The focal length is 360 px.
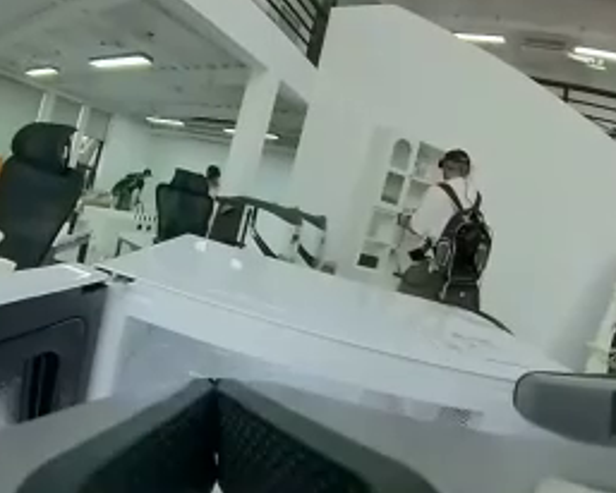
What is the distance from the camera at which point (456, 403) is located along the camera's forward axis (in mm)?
252

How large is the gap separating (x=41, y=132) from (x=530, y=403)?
48.41 inches

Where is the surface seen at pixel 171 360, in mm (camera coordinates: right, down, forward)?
(-94, 83, 240)

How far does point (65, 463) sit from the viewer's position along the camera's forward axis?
60mm

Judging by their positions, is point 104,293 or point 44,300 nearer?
point 44,300

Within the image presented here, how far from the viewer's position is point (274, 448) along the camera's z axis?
0.278 feet

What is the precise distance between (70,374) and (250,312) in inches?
5.02

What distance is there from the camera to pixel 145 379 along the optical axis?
240mm

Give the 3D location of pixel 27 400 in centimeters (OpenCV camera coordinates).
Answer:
(-16.8, 10.3, 17.5)

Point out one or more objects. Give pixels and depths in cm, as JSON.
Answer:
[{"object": "microwave", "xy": [276, 324], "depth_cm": 23.3}]

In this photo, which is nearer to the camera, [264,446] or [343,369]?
[264,446]

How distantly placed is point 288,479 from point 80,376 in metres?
0.202

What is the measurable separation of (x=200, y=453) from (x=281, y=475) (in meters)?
0.027

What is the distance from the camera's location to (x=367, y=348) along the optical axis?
240 millimetres

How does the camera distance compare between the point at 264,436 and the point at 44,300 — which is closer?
the point at 264,436

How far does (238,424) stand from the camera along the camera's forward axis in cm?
9.5

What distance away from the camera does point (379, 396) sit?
9.71 inches

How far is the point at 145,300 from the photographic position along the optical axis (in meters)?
0.222
